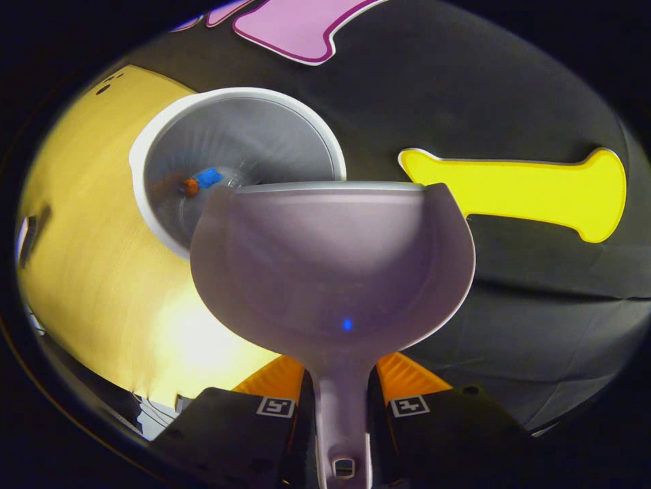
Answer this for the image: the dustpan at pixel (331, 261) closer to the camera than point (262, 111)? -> yes
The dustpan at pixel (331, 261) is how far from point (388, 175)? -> roughly 182 mm
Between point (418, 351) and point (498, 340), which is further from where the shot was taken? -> point (418, 351)
